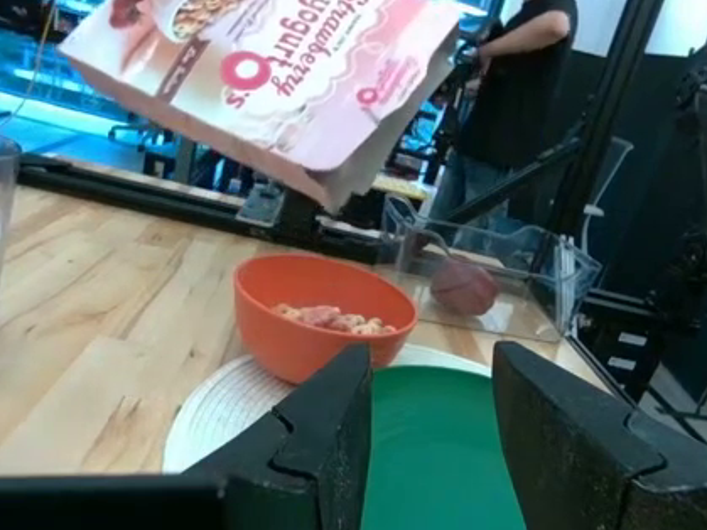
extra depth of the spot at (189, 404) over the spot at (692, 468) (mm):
334
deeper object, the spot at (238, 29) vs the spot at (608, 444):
spot at (238, 29)
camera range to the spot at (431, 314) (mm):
647
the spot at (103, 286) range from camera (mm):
525
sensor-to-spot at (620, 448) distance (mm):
62
